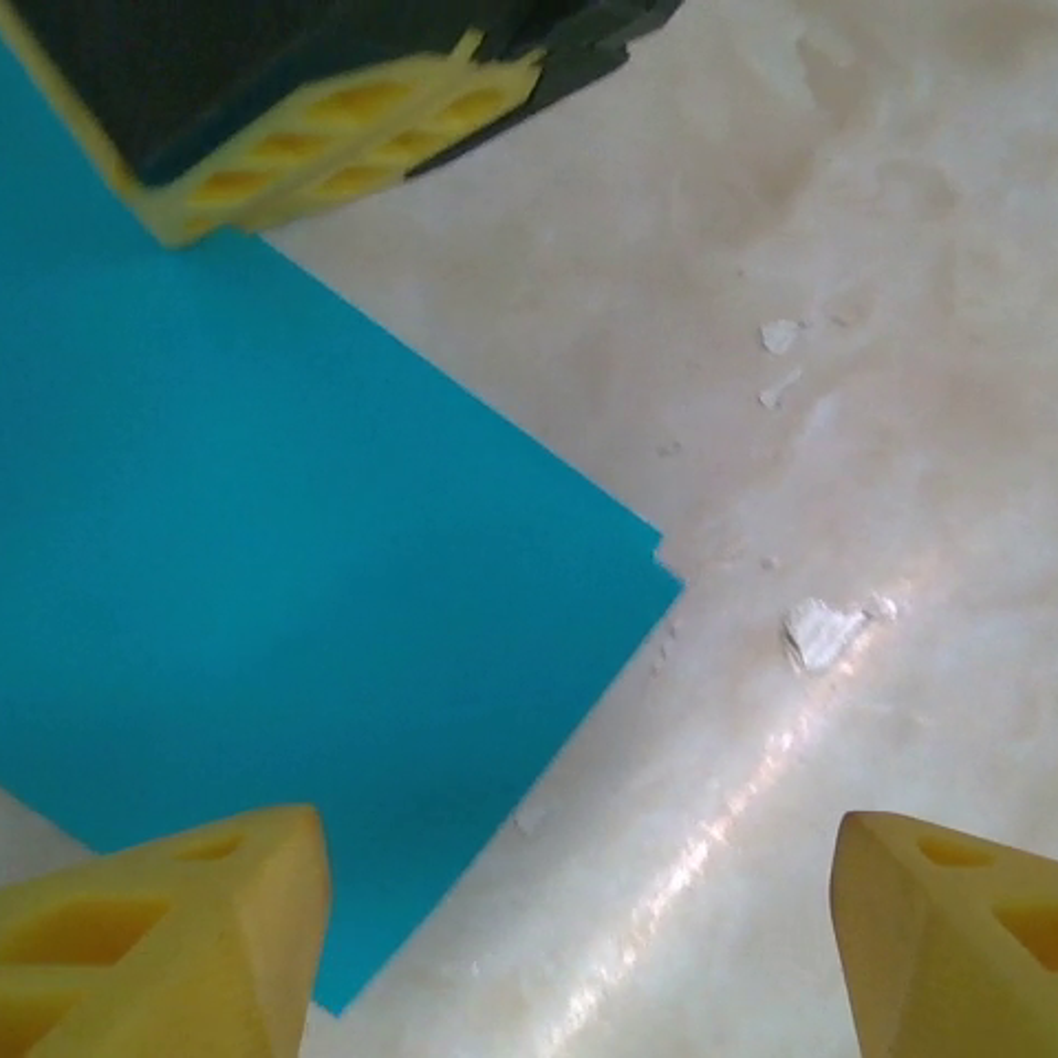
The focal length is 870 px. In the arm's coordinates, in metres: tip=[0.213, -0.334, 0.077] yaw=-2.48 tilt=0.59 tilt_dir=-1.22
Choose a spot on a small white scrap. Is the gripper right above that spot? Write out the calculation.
Small white scrap: pixel (776, 336)
Going straight down, the gripper lands at: (510, 767)
Gap right in the picture ≈ 0.050 m
Gap up in the picture ≈ 0.080 m
Picture right, in the arm's axes = (cos(yaw), sin(yaw)) = (cos(-2.48), sin(-2.48)) = (-0.789, -0.614)
Picture up, in the arm's axes = (-sin(yaw), cos(yaw)) = (0.614, -0.789)
Move = gap right · picture right + gap up · picture up = 0.050 · (-0.789, -0.614) + 0.080 · (0.614, -0.789) = (0.010, -0.094) m
Goal = tip + move = (0.213, -0.334) + (0.010, -0.094) = (0.223, -0.428) m
Length of the move = √(0.010² + (-0.094)²) = 0.095 m
Lined up (within 0.02 m)? 0.095 ≥ 0.02, so no
